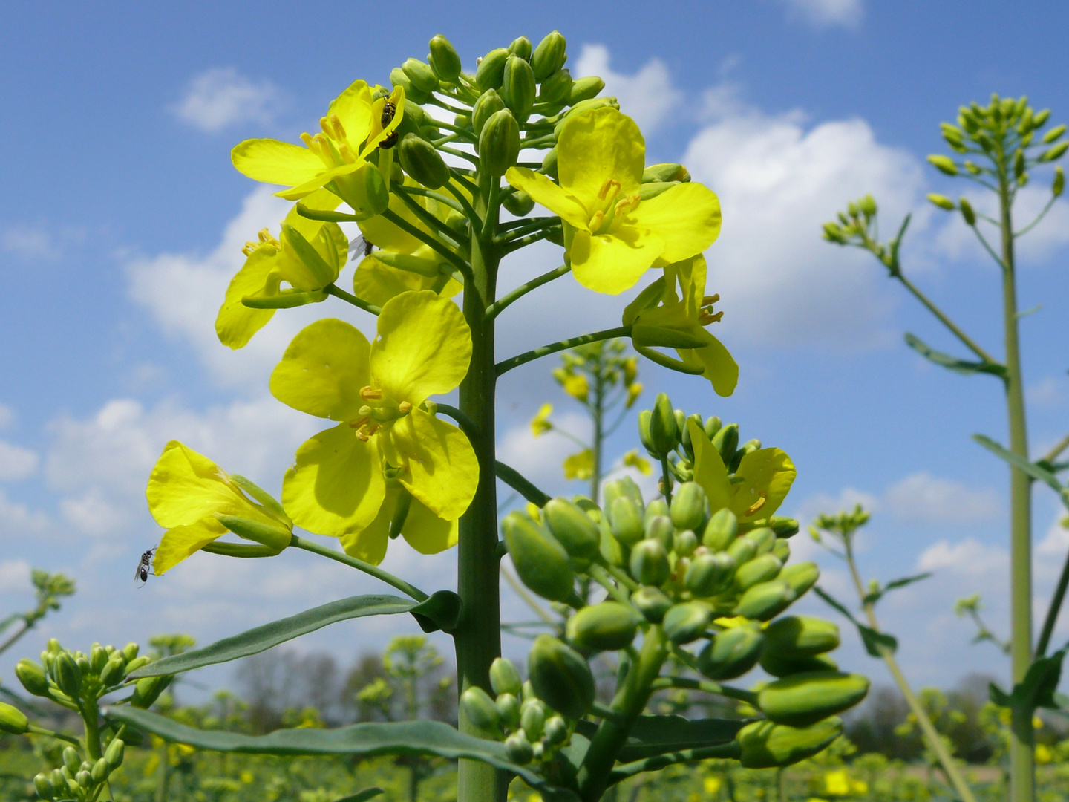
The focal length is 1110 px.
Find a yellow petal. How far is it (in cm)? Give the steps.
Location: (194, 490)
Endpoints: (150, 475), (277, 522)
Size in the image = √((277 − 150)² + (522 − 475)²) = 135 px
Actual size ≈ 1.3 cm
Distance from the camera = focal length × actual size / size in the image = 1110 × 1.3 / 135 = 10.7 cm
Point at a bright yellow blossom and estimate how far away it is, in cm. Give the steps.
Location: (378, 419)
Endpoints: (354, 548), (403, 293)
Size in the image = √((403 − 354)² + (548 − 293)²) = 260 px
Actual size ≈ 2.4 cm
Distance from the camera = focal length × actual size / size in the image = 1110 × 2.4 / 260 = 10.2 cm
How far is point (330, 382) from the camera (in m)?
0.106
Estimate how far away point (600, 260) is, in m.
0.105
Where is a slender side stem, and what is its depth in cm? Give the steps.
Location: (359, 566)
Endpoints: (293, 538), (429, 597)
Size in the image = √((429 − 293)² + (597 − 538)²) = 148 px
Actual size ≈ 1.4 cm
Distance from the camera = focal length × actual size / size in the image = 1110 × 1.4 / 148 = 10.5 cm
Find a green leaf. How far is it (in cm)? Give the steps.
Location: (277, 632)
Endpoints: (129, 675), (414, 602)
Size in the image = √((414 − 129)² + (675 − 602)²) = 294 px
Actual size ≈ 2.6 cm
Distance from the camera = focal length × actual size / size in the image = 1110 × 2.6 / 294 = 9.8 cm
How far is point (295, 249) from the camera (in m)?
0.112
